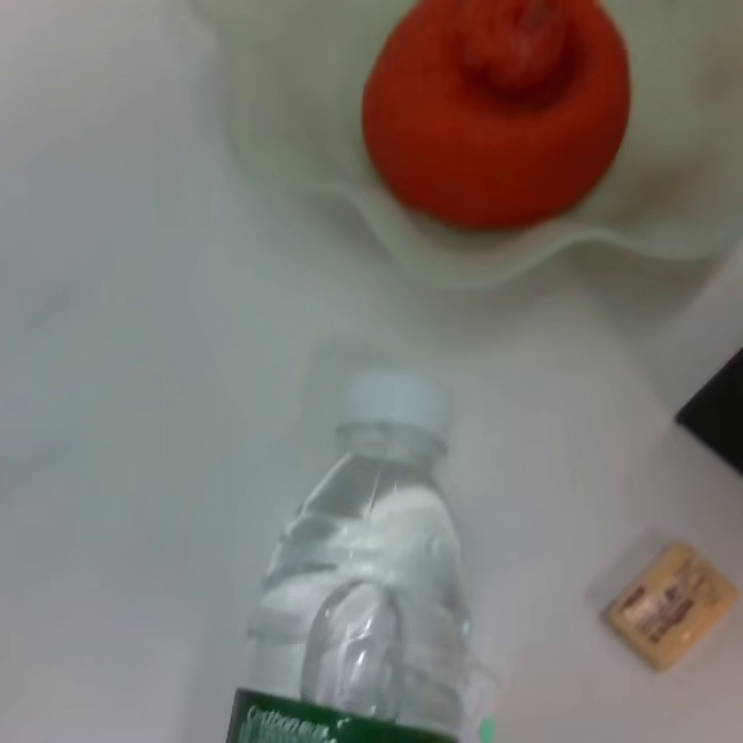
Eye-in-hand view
Question: closest to cam between the fruit plate and the small tan eraser?
Answer: The small tan eraser

Question: How far is the fruit plate seen at (301,58) to the small tan eraser seen at (661,615), in centimetres?
Answer: Approx. 21.7 cm

Question: From end to end, how long is the small tan eraser, in centimetres?
Answer: Approx. 3.3 cm

